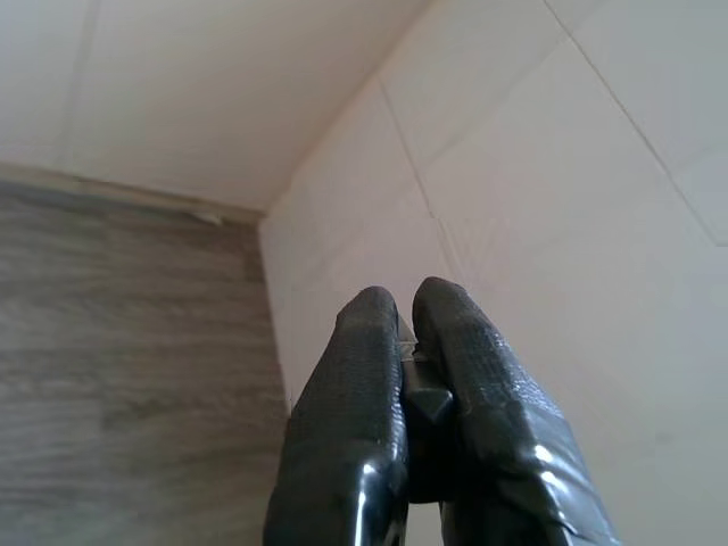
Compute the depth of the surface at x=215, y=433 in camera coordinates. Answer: Around 81.0 centimetres.
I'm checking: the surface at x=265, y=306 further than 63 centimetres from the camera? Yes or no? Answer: Yes.
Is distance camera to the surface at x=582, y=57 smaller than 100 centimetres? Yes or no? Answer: Yes.
